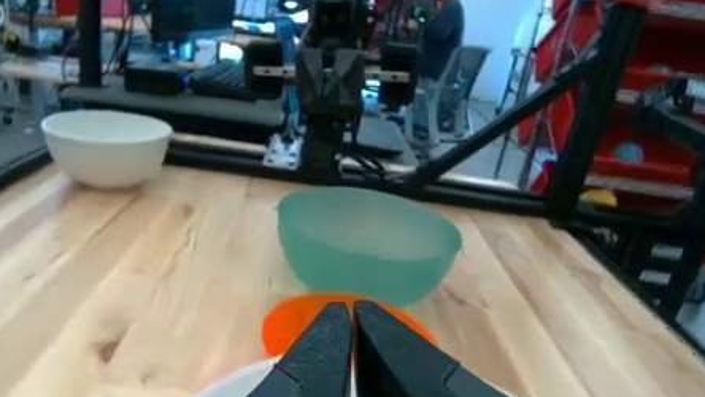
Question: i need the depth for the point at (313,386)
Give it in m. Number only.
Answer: 0.065

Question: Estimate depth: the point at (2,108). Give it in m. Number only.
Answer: 3.724

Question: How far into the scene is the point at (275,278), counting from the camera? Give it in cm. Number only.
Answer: 48.1

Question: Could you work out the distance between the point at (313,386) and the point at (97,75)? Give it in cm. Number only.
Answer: 122.8

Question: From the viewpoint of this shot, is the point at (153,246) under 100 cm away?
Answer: Yes.

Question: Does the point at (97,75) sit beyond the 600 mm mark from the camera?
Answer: Yes.

